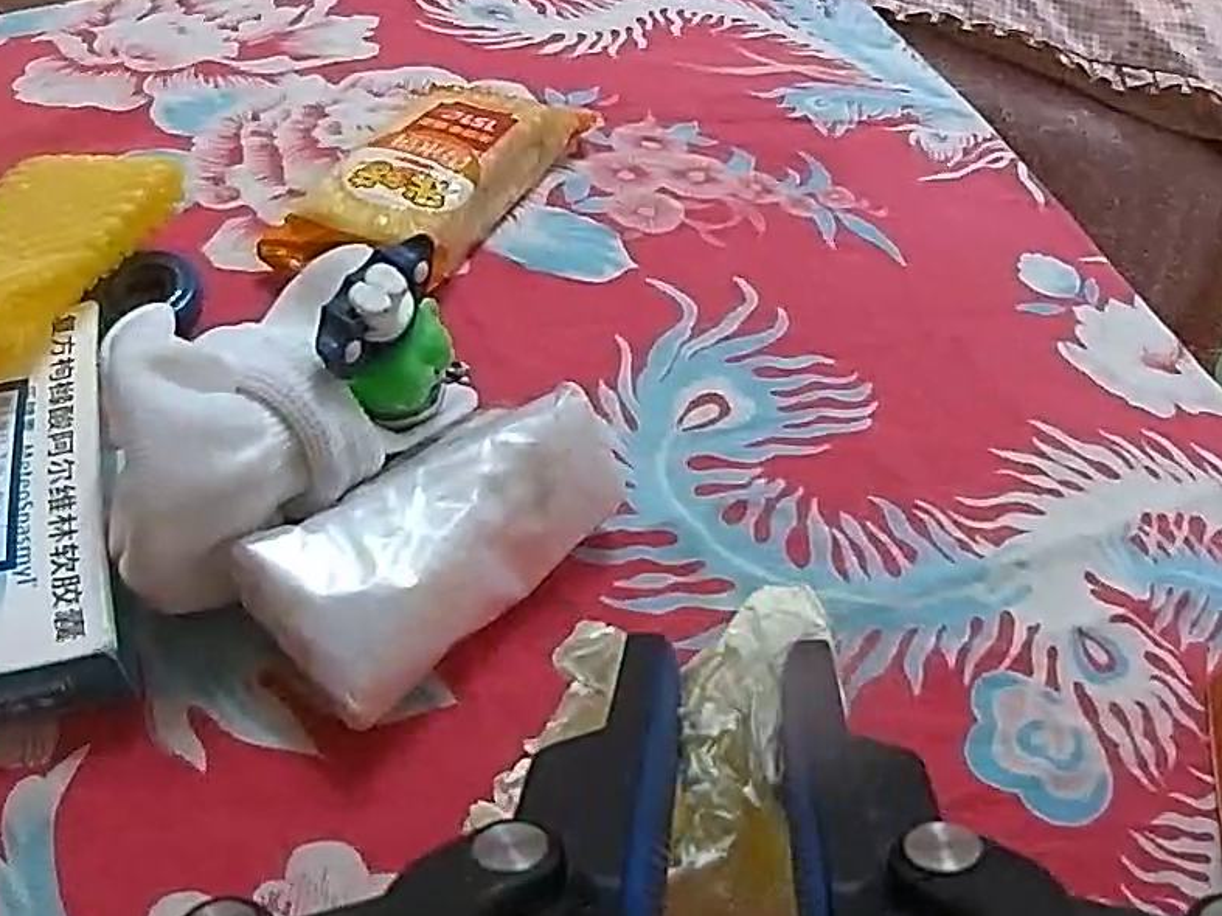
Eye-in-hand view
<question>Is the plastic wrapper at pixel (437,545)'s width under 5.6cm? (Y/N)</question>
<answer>Y</answer>
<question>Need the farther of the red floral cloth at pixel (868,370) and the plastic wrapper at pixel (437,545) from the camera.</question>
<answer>the red floral cloth</answer>
